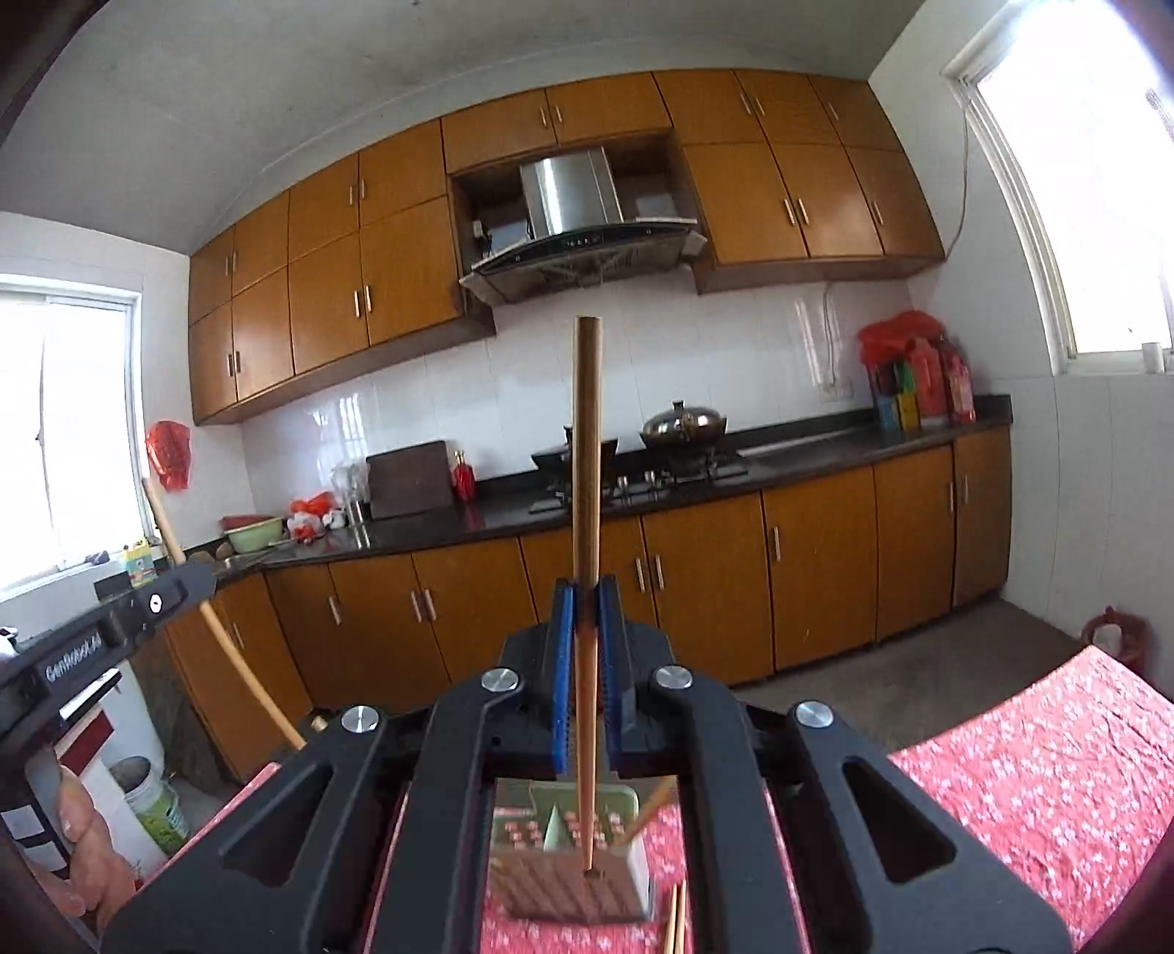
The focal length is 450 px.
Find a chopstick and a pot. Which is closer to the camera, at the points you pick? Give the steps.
Chopstick: pixel (585, 693), depth: about 11.1 cm
Pot: pixel (698, 428), depth: about 146.5 cm
Compare the depths: 11.1 < 146.5
Answer: chopstick
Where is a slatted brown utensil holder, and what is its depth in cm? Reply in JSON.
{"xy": [536, 862], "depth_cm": 21.9}
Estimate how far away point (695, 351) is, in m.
1.81
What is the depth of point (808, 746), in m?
0.06
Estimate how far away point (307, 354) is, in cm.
156.5
